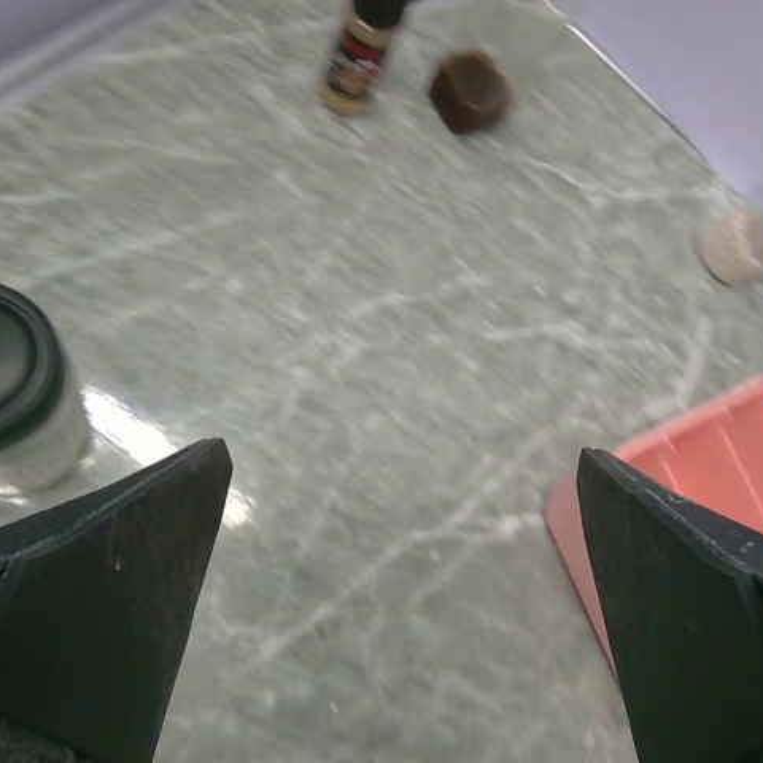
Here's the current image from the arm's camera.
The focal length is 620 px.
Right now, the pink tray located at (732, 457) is 13.0 inches from the gripper tips.
